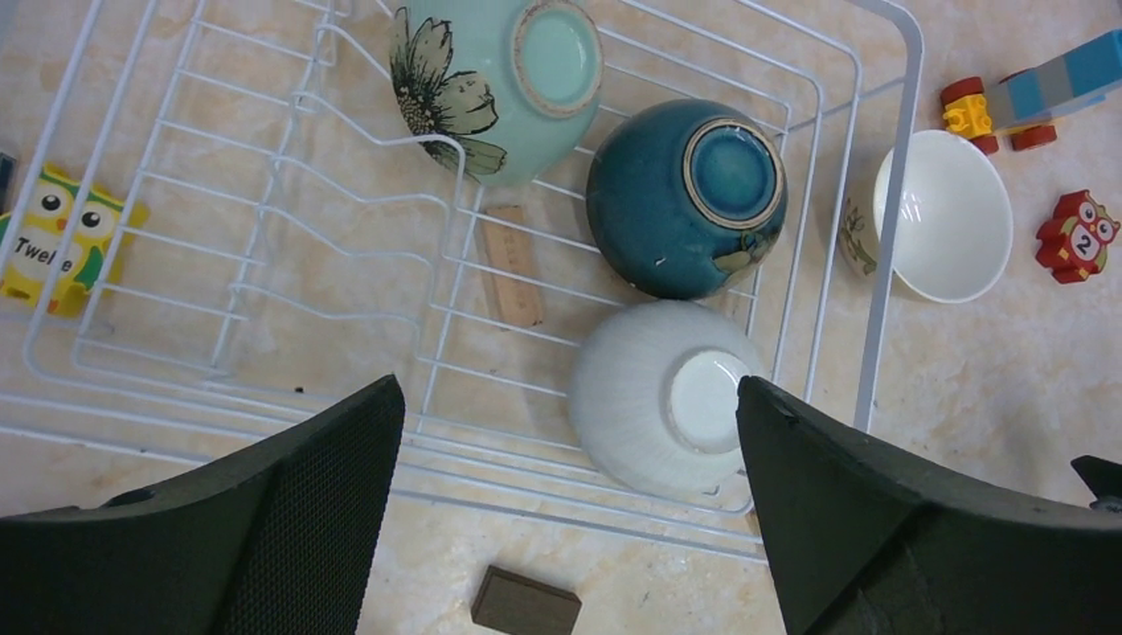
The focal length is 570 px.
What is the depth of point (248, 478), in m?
0.083
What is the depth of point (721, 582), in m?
0.382
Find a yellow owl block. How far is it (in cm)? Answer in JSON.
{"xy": [53, 237], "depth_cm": 28.6}
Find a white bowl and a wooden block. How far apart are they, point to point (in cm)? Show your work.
White bowl: pixel (663, 397), depth ≈ 28.6 cm
Wooden block: pixel (511, 265), depth ≈ 35.0 cm
Offset in the image plane ≈ 11.0 cm
Depth offset = 35.0 − 28.6 = 6.4 cm
Distance = √(offset in the image plane² + depth offset²) = √(11.0² + 6.4²) = 12.7 cm
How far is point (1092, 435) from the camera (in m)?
0.477
